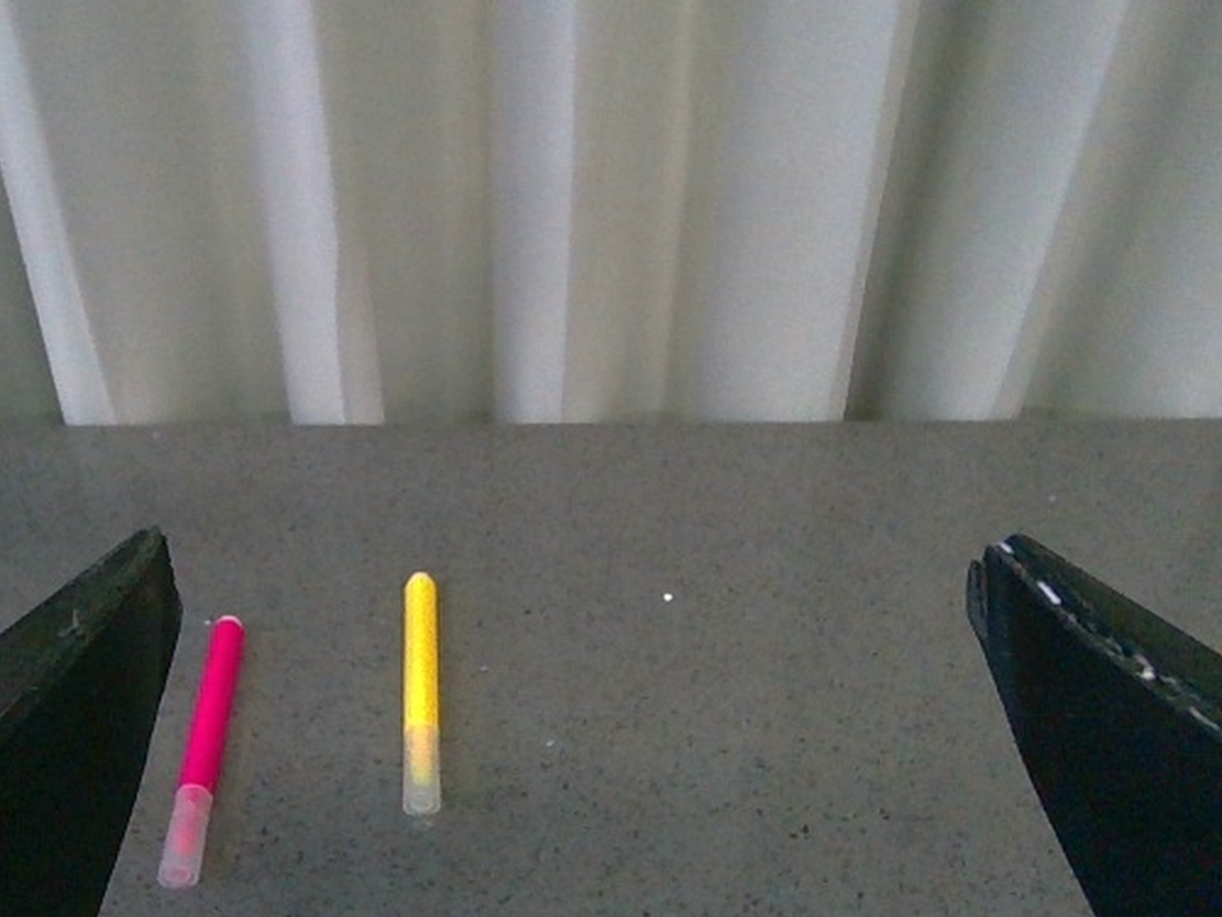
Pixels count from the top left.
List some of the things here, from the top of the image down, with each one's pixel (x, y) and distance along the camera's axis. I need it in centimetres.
yellow marker: [421, 705]; 43.4 cm
pink marker: [201, 766]; 40.4 cm

